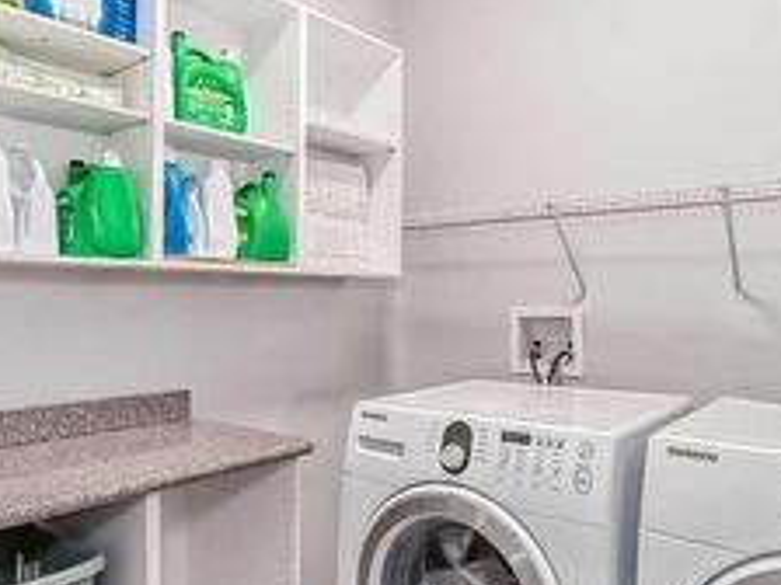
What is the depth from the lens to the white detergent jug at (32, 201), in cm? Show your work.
Opposite edges: (31, 153), (38, 256)
True size across the line of sight ≈ 22.6 cm
Apparent size = √((38 − 31)² + (256 − 153)²) = 103 px
Focal length ≈ 650 px
Depth = focal length × true size / apparent size = 650 × 22.6 / 103 = 142.6 cm
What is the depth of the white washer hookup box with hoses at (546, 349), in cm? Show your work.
Opposite edges: (546, 306), (546, 383)
True size across the line of sight ≈ 25.7 cm
Apparent size = 383 − 306 = 77 px
Depth = focal length × true size / apparent size = 650 × 25.7 / 77 = 216.9 cm
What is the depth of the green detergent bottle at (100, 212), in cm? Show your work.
Opposite edges: (104, 153), (104, 259)
True size across the line of sight ≈ 24.5 cm
Apparent size = 259 − 153 = 106 px
Depth = focal length × true size / apparent size = 650 × 24.5 / 106 = 150.2 cm
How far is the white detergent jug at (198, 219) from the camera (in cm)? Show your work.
Opposite edges: (193, 173), (199, 257)
True size across the line of sight ≈ 21.9 cm
Apparent size = √((199 − 193)² + (257 − 173)²) = 84 px
Depth = focal length × true size / apparent size = 650 × 21.9 / 84 = 169.5 cm
